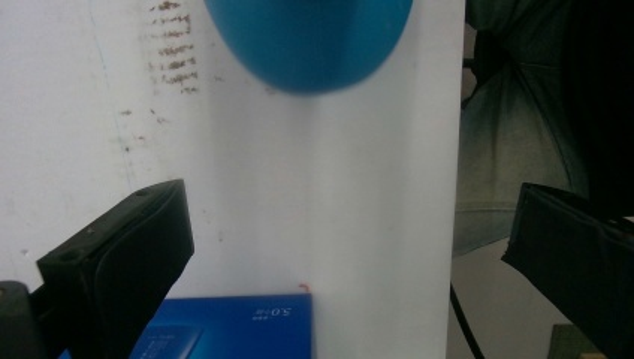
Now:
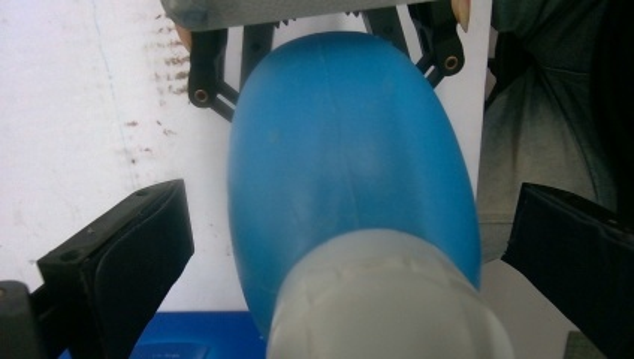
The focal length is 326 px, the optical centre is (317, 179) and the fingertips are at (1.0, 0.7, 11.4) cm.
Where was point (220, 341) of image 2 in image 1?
[214, 324]
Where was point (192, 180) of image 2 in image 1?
[186, 168]
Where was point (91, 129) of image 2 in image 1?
[86, 118]
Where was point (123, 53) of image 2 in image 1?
[117, 43]
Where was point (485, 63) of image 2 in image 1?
[461, 53]
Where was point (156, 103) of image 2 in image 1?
[150, 93]
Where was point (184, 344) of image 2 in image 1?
[178, 327]
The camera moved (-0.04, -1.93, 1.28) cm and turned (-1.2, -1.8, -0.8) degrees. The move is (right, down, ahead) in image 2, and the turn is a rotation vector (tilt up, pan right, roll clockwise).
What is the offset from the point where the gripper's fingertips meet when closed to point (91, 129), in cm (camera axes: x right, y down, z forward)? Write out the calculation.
Match in image 1: (86, 118)
Lens distortion: small
Without the rotation = (86, 118) rotated by (1.2, 1.8, 0.8) degrees = (101, 109)
Shift in y = 109 - 129 = -20 px
Pixels from centre = 109 - 179 = -70 px
Depth = (focal length * move down - pixels from centre * move ahead) / shift = (326 * (-1.93) - (-70) * 1.28) / (-20) = (-629.18 - (-89.6)) / (-20) = -539.58 / (-20) = 27.0 cm
Right of the camera: about -18.9 cm
Down from the camera: about -4.2 cm
From the fingertips = (right, down, depth) - fingertips = (-18.9, -4.2, 27.0) - (1.0, 0.7, 11.4) = (-19.9, -4.9, 15.6) cm
Between the fingers? no
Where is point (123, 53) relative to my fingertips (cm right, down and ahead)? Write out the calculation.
Match in image 1: (117, 43)
Lens distortion: small
Without the rotation = (117, 43) rotated by (1.2, 1.8, 0.8) degrees = (131, 35)
Shift in y = 35 - 53 = -18 px
Pixels from centre = 35 - 179 = -144 px
Depth = (focal length * move down - pixels from centre * move ahead) / shift = (326 * (-1.93) - (-144) * 1.28) / (-18) = (-629.18 - (-184.32)) / (-18) = -444.86 / (-18) = 24.7 cm
Right of the camera: about -14.9 cm
Down from the camera: about -9.7 cm
From the fingertips = (right, down, depth) - fingertips = (-14.9, -9.7, 24.7) - (1.0, 0.7, 11.4) = (-15.9, -10.4, 13.3) cm
Between the fingers? no
